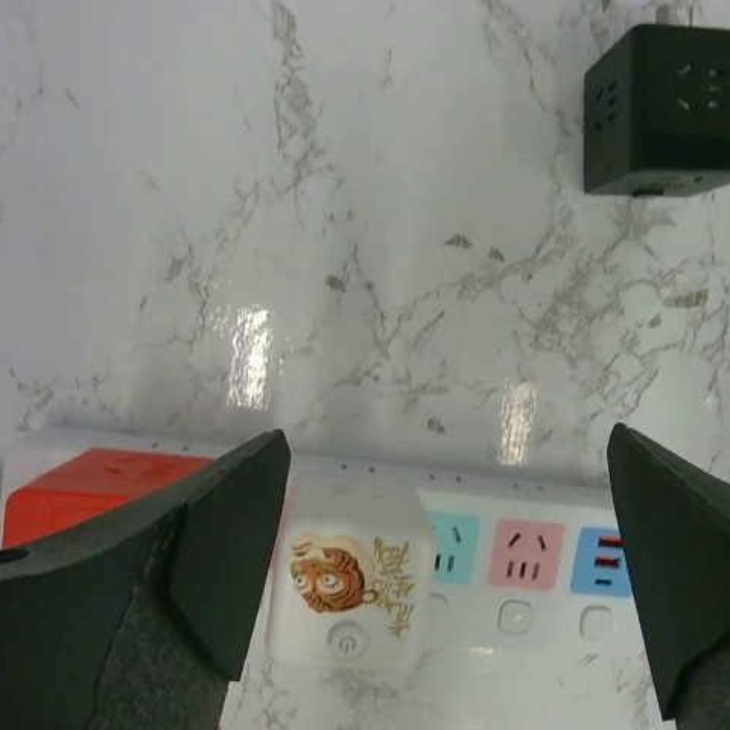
Prompt: am i left of the orange cube adapter
Yes or no?
Response: no

